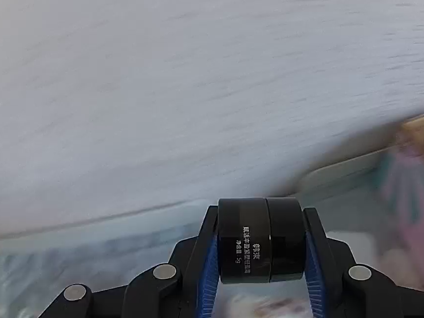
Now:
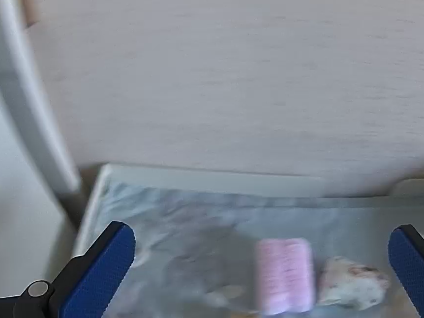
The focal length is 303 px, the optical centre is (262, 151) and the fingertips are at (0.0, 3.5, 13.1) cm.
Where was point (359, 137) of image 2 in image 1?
[223, 146]
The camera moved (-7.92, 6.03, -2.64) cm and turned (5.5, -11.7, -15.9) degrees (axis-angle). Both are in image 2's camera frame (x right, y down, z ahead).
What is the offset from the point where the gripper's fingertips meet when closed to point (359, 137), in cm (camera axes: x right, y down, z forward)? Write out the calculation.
Match in image 1: (223, 146)
Lens distortion: small
With the camera's turn undone = (223, 146) rotated by (-5.5, 11.7, 15.9) degrees = (283, 173)
Disparity in x = 283 - 359 = -76 px
Pixels from centre = 283 - 262 = 21 px
Depth = (focal length · move right - pixels from centre · move ahead) / disparity = (303 · (-7.92) - 21 · (-2.64)) / (-76) = (-2399.76 - (-55.44)) / (-76) = -2344.32 / (-76) = 30.8 cm
Right of the camera ≈ 10.2 cm
Down from the camera ≈ -1.5 cm
Offset = (right, down, depth) - fingertips = (10.2, -1.5, 30.8) - (0.0, 3.5, 13.1) = (10.2, -5.0, 17.7) cm
Between the fingers? no
